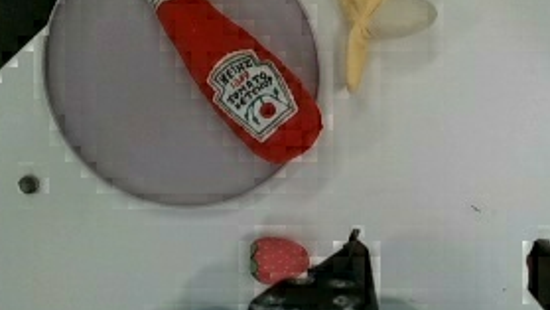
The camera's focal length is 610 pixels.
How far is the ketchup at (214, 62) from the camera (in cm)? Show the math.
Real size ≈ 5.8 cm
Edges: (195, 82), (245, 32)
Apparent size = √((245 − 195)² + (82 − 32)²) = 71 px
Distance from the camera = focal length × real size / apparent size = 610 × 5.8 / 71 = 49.8 cm
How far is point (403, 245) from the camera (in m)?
0.57
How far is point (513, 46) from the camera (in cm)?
58.7
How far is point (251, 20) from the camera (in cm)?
57.0
